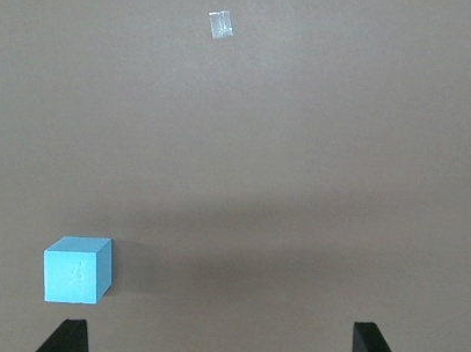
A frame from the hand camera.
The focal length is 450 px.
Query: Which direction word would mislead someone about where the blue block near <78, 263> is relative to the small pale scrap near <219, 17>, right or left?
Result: Right.
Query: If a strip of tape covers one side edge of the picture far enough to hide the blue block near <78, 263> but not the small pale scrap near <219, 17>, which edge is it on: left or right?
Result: Left.
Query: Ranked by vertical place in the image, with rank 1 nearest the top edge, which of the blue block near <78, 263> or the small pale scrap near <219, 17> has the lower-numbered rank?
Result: The small pale scrap.
